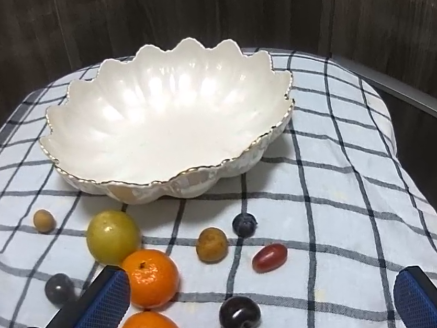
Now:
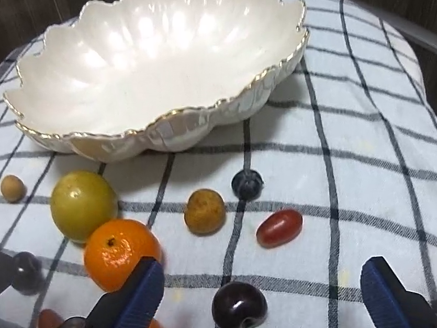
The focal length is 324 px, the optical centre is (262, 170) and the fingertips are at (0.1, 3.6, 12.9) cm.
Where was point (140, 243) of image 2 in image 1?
[164, 267]
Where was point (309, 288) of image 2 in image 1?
[293, 303]
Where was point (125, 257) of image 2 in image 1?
[153, 276]
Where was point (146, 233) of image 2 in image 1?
[168, 260]
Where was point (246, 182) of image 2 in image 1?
[243, 222]
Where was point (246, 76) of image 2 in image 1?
[244, 136]
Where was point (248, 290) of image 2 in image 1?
[246, 301]
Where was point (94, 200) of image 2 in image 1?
[126, 234]
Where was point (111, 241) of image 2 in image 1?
[142, 264]
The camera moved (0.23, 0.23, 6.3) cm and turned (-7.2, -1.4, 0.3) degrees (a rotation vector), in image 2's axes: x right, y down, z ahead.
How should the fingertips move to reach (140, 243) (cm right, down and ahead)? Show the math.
In image 1: (164, 267)
Lens distortion: noticeable, but triangulation still works here
With the camera's turn undone = (164, 267) rotated by (7.2, 1.4, -0.3) degrees = (176, 224)
Disparity in x = 176 - 140 = 36 px
Pixels from centre = 176 - 262 = -86 px
Depth = (focal length × move right - pixels from centre × move ahead) / disparity = (324 × 0.23 - (-86) × 6.3) / 36 = (74.52 - (-541.8)) / 36 = 616.32 / 36 = 17.1 cm
Right of the camera ≈ -6.9 cm
Down from the camera ≈ 4.1 cm
From the fingertips = (right, down, depth) - fingertips = (-6.9, 4.1, 17.1) - (0.1, 3.6, 12.9) = (-7.0, 0.5, 4.2) cm
Would closing now pinch that exact spot? no
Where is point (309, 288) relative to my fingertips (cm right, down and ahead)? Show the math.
In image 1: (293, 303)
Lens distortion: too large to triangulate
Depth by eye ≈ 17.5 cm
Right of the camera ≈ 2.7 cm
Down from the camera ≈ 6.8 cm
From the fingertips = (right, down, depth) - fingertips = (2.7, 6.8, 17.5) - (0.1, 3.6, 12.9) = (2.6, 3.2, 4.6) cm
Would closing now pinch that exact spot? no
